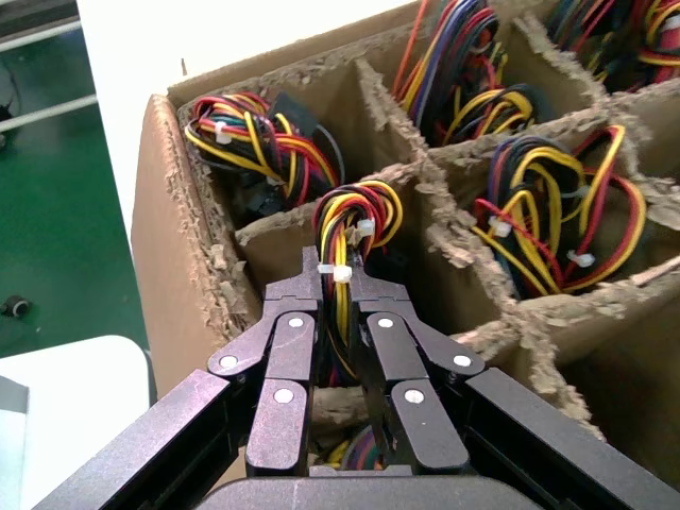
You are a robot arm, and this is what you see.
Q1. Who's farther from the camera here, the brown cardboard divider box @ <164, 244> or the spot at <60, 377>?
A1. the spot at <60, 377>

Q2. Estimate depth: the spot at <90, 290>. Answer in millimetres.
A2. approximately 1290 mm

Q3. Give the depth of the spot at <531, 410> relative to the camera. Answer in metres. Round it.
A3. approximately 0.09 m

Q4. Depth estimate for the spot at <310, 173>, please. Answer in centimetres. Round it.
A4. approximately 21 cm

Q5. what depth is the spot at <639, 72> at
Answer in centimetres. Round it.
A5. approximately 25 cm

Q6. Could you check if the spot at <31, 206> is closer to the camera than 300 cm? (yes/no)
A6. yes

